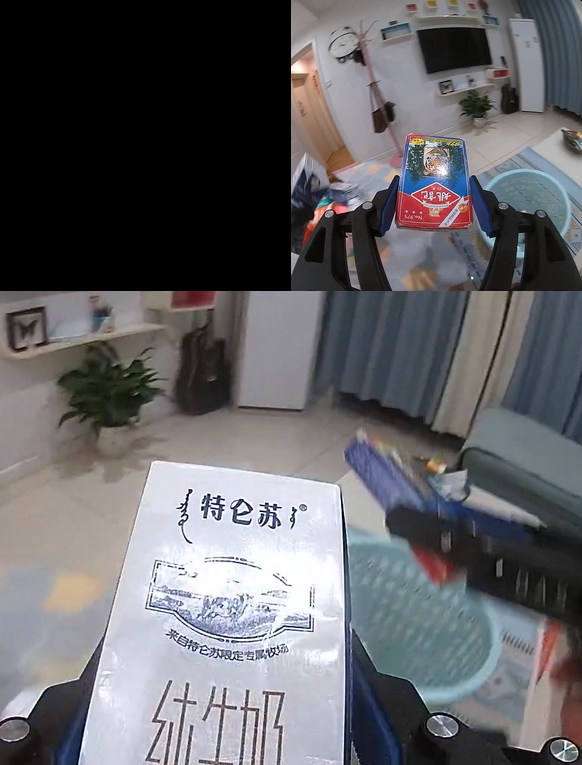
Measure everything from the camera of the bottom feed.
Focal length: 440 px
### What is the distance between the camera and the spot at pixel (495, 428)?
1939 mm

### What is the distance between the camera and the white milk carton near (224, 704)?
86 mm

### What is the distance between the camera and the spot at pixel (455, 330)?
2354 mm

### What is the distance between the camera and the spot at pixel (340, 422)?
2831 mm

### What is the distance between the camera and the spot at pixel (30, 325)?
1414 mm

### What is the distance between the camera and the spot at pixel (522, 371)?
2308 mm

